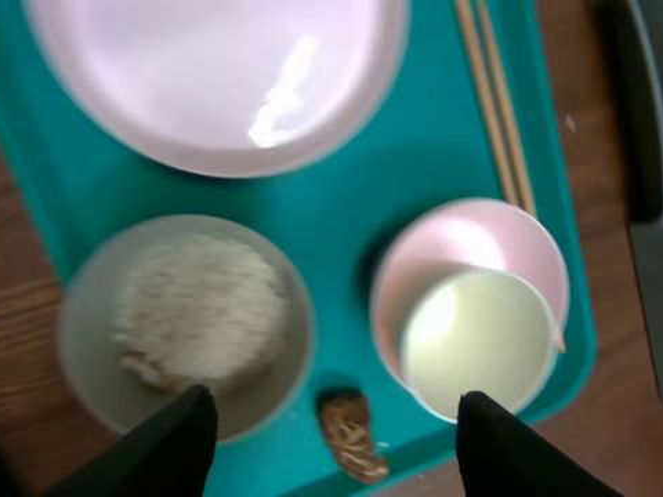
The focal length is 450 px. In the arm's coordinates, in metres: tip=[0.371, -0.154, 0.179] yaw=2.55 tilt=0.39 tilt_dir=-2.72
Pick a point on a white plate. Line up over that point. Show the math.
White plate: at (234, 84)
Where the gripper would land: (274, 273)
Offset right in the picture ≈ -0.021 m
Offset up in the picture ≈ 0.105 m
Picture right, in the arm's axes = (cos(yaw), sin(yaw)) = (cos(2.55), sin(2.55)) = (-0.830, 0.558)
Picture up, in the arm's axes = (-sin(yaw), cos(yaw)) = (-0.558, -0.830)
Move = offset right × picture right + offset up × picture up = -0.021 × (-0.830, 0.558) + 0.105 × (-0.558, -0.830) = (-0.041, -0.099) m
New position = tip + move = (0.371, -0.154) + (-0.041, -0.099) = (0.330, -0.253) m
Distance to move = √((-0.041)² + (-0.099)²) = 0.107 m
Lined up before moving (within 0.02 m)? 0.107 ≥ 0.02, so no
